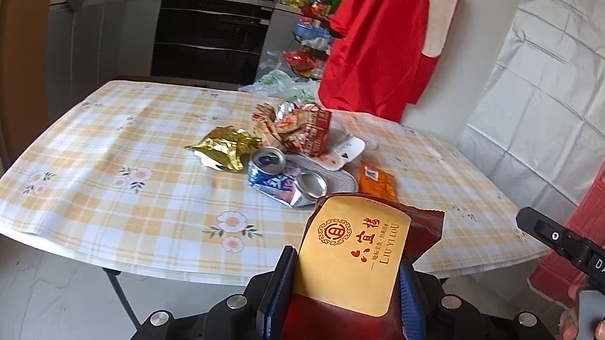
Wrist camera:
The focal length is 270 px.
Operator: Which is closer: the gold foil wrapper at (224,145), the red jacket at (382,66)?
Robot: the gold foil wrapper
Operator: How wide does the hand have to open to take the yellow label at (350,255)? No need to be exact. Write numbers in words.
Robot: four centimetres
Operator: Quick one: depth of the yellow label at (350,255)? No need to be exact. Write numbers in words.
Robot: eleven centimetres
